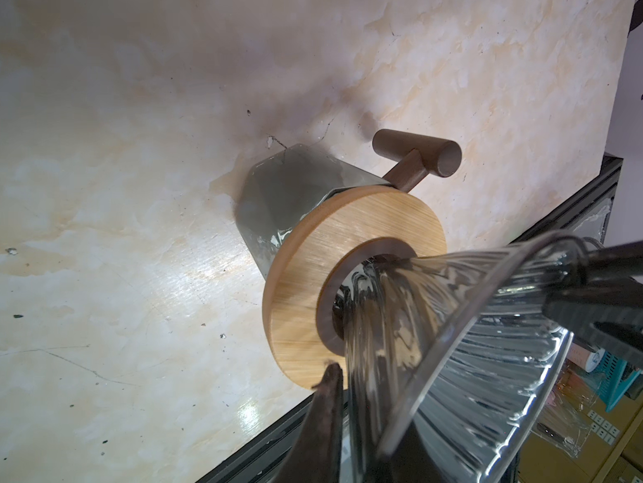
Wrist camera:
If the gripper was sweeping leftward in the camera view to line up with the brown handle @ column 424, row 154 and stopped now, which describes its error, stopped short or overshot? Overshot
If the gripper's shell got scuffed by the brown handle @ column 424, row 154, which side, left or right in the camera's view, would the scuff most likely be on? Right
